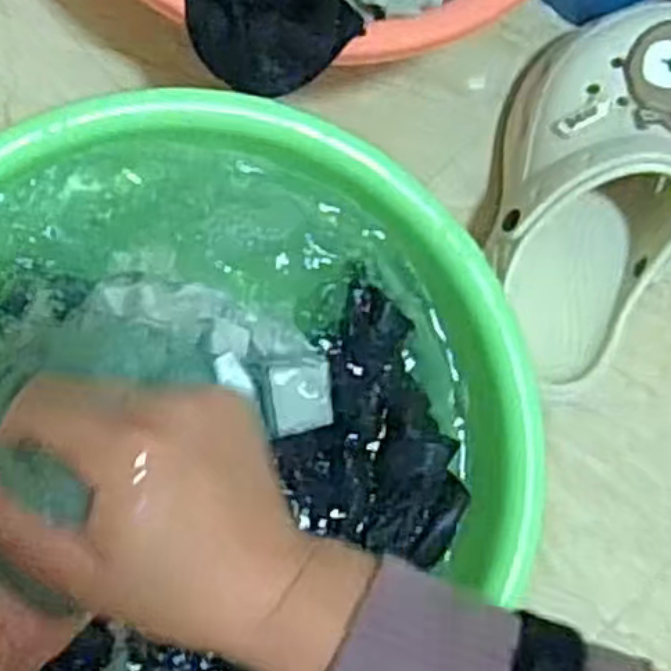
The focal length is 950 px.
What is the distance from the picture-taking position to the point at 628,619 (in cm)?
66.1

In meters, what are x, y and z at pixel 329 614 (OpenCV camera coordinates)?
(-0.003, 0.094, 0.322)

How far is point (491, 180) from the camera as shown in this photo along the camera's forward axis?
0.66m

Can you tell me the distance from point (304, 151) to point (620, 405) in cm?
30.3

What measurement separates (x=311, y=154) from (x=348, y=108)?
0.16 metres

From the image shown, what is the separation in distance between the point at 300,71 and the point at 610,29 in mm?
225

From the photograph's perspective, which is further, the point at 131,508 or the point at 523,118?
the point at 523,118

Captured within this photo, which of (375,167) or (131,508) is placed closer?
(131,508)

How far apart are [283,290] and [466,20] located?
0.18 metres

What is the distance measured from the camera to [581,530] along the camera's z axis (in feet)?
2.19

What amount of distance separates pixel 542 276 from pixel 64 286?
0.986ft

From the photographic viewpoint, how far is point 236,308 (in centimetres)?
52.4

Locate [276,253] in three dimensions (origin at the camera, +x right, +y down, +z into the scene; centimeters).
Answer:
(-3.4, -4.6, 52.6)

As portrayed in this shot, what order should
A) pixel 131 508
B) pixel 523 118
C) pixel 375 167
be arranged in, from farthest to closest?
pixel 523 118, pixel 375 167, pixel 131 508

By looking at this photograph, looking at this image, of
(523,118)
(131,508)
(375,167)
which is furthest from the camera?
(523,118)

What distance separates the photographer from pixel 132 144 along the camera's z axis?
1.631ft

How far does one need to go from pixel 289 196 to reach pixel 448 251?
0.295ft

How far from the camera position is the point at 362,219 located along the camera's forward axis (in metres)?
0.53

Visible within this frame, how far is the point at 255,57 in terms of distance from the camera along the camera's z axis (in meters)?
0.51

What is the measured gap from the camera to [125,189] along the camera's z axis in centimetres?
50.1

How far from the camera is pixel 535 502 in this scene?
0.51m

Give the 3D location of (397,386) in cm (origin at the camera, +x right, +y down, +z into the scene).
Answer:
(3.2, 2.8, 53.4)
